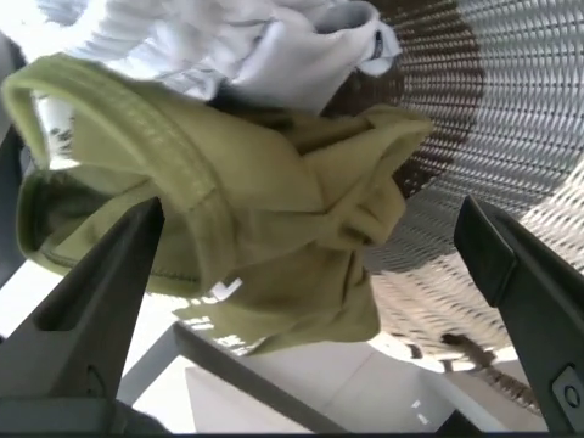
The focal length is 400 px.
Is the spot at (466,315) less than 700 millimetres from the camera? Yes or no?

yes

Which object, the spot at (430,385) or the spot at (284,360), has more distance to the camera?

the spot at (430,385)

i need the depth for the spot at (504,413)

764 millimetres

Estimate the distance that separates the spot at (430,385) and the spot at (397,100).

661 millimetres

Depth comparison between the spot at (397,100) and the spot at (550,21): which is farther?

the spot at (397,100)

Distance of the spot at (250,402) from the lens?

643 millimetres

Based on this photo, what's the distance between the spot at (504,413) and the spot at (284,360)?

440 millimetres

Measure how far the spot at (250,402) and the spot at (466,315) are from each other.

456 millimetres

